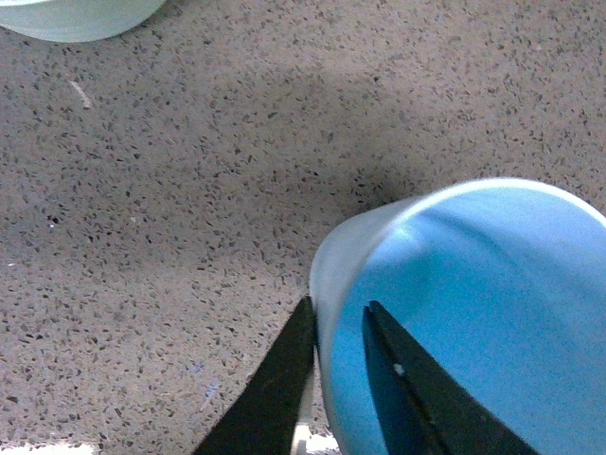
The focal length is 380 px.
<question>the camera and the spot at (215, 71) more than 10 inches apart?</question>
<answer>Nope</answer>
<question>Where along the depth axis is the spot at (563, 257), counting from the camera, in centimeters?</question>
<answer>9.9 centimeters</answer>
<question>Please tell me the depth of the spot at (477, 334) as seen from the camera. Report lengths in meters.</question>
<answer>0.129 meters</answer>
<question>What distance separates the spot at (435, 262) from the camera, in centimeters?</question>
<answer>15.3 centimeters</answer>
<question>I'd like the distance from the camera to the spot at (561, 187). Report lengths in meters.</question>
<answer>0.177 meters</answer>
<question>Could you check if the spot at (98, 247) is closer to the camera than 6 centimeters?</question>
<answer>Nope</answer>
